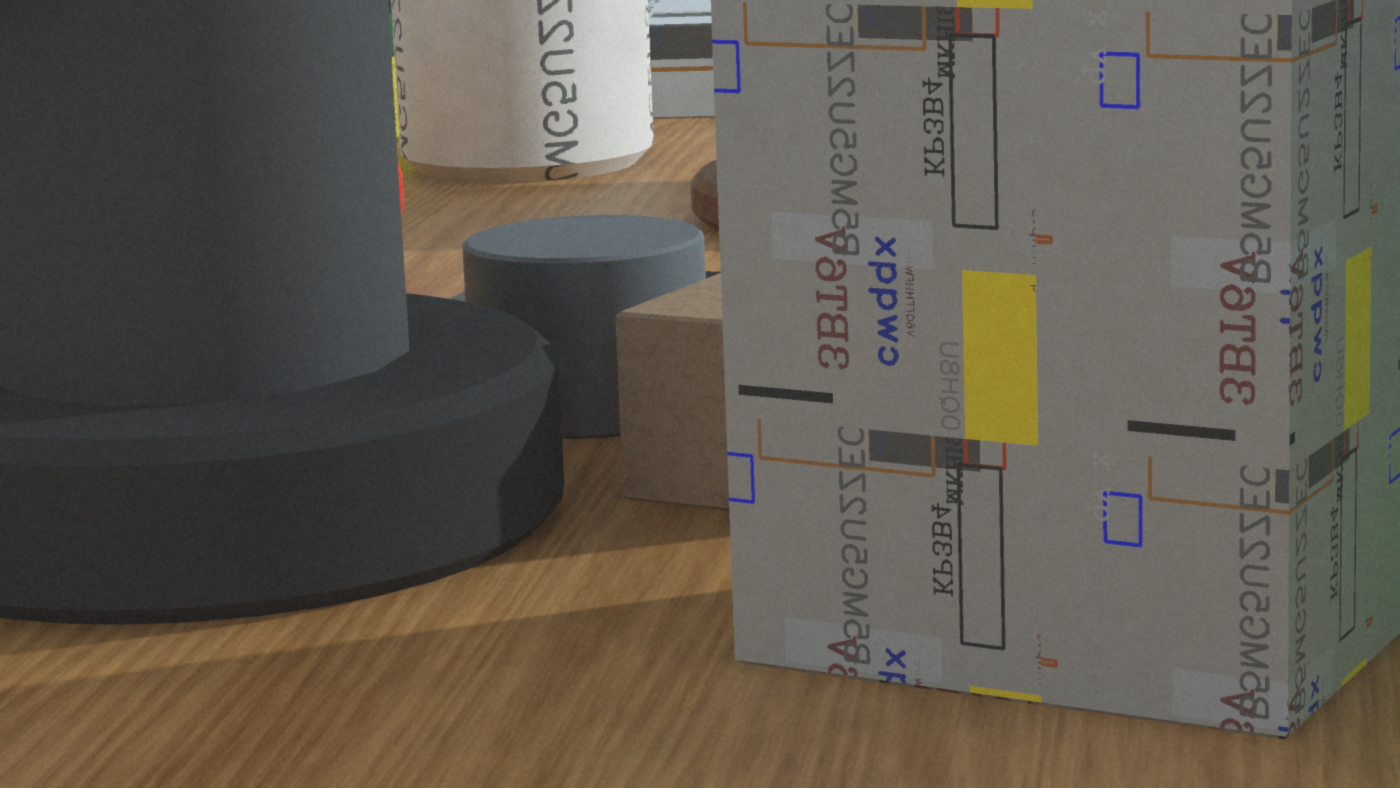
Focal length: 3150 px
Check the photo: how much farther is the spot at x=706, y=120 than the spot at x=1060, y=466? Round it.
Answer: 0.66 metres
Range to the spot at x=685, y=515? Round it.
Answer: 0.63 metres
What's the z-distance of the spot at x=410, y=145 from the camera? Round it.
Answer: 1.06 metres
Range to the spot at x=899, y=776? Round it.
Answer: 0.48 metres
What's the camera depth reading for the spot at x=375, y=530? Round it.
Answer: 0.58 metres
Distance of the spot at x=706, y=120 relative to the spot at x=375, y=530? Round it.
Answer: 0.60 metres
